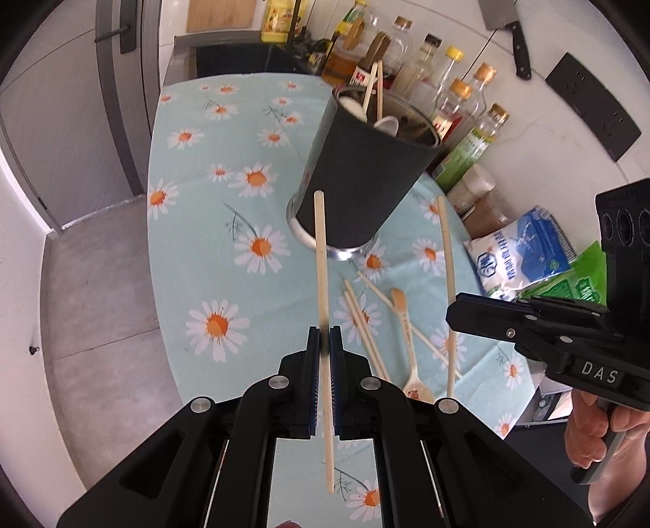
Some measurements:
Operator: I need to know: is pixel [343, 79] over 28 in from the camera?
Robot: no
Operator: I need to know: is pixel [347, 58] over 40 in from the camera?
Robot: no
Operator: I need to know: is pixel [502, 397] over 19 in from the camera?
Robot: no
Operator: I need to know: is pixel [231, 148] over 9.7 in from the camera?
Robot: yes
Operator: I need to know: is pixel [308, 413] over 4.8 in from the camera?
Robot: no
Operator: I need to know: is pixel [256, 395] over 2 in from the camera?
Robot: yes
